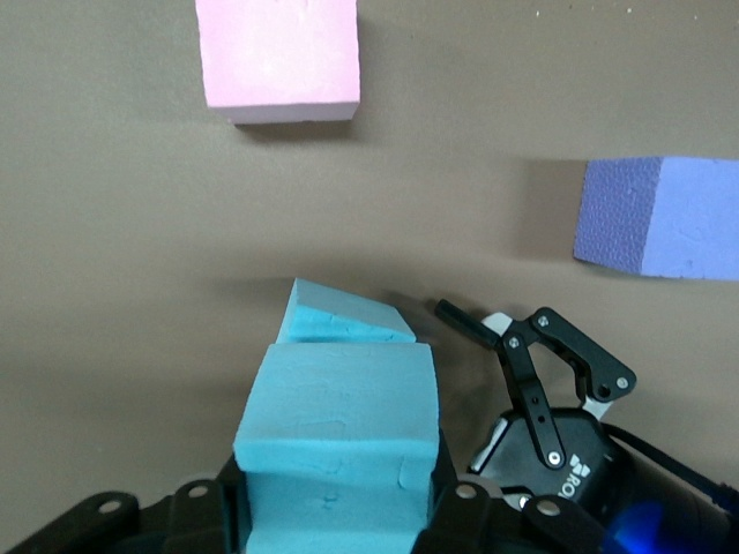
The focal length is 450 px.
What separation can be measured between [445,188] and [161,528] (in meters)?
0.215

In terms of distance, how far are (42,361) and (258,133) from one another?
179 millimetres

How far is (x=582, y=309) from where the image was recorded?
29.2 centimetres

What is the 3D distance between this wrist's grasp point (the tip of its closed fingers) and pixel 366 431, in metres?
0.045

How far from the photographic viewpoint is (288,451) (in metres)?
0.121

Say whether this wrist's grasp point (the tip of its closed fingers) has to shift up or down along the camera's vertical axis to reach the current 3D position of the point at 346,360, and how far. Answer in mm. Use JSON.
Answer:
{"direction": "up", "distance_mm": 34}

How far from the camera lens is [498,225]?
271 millimetres

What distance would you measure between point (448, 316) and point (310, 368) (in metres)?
0.116

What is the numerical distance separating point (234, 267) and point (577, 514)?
0.681 feet

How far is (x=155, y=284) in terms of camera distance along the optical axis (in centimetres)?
25.2

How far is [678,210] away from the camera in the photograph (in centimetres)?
21.7

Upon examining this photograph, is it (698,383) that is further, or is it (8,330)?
(698,383)

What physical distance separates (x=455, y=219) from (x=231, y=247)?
0.430 feet

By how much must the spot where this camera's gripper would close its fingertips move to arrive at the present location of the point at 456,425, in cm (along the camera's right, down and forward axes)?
(6.6, 3.3, 13.4)

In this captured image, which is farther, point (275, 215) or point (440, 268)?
point (440, 268)

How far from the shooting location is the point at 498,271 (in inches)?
10.95

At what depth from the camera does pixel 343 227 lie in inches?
10.20

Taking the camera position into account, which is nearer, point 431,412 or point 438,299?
point 431,412

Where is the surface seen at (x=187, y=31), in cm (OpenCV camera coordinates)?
(-9.5, -12.8, 22.6)

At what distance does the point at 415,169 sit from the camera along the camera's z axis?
0.844 feet

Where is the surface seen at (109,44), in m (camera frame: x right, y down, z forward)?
(-0.132, -0.119, 0.223)

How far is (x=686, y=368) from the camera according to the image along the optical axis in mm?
314

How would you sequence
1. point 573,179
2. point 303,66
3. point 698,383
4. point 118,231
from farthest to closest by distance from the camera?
point 698,383 → point 573,179 → point 118,231 → point 303,66

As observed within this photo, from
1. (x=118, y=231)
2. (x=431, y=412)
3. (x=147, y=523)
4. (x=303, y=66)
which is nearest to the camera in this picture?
(x=147, y=523)

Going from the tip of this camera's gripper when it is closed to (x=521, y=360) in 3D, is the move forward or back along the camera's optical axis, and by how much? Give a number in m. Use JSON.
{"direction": "forward", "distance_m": 0.063}

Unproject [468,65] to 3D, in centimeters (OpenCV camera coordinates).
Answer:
(5.3, -12.1, 24.8)

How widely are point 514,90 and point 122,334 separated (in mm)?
264
